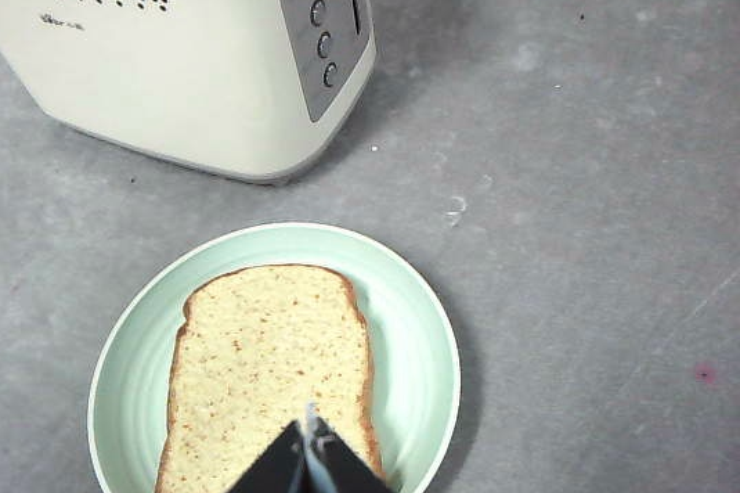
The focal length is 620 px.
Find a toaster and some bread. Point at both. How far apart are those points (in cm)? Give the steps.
Toaster: at (231, 81), depth ≈ 33.5 cm
Bread: at (271, 337), depth ≈ 34.6 cm
Gap across the image ≈ 13.9 cm
Depth gap = 34.6 - 33.5 = 1.1 cm
Distance = sqrt(gap across the image^2 + depth gap^2) = sqrt(13.9^2 + 1.1^2) = 13.9 cm
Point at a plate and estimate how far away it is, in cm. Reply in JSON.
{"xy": [415, 396], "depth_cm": 33.4}
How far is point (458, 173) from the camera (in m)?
0.40
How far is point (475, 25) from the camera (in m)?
0.47
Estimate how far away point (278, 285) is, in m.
0.36
